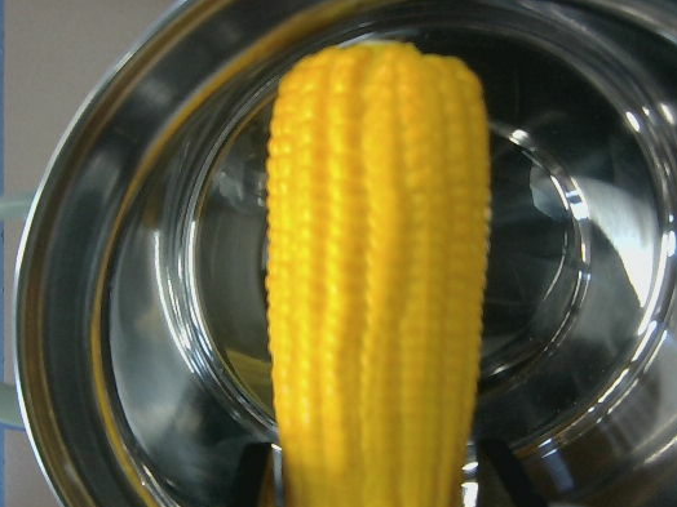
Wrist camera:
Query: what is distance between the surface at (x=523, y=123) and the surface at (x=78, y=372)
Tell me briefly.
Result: Straight line: 0.181 m.
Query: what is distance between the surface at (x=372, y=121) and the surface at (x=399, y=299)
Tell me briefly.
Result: Straight line: 0.040 m.
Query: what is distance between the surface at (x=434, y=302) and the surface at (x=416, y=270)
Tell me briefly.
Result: Straight line: 0.009 m.
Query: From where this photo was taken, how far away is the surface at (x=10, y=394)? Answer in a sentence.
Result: The camera is 0.180 m from the surface at (x=10, y=394).
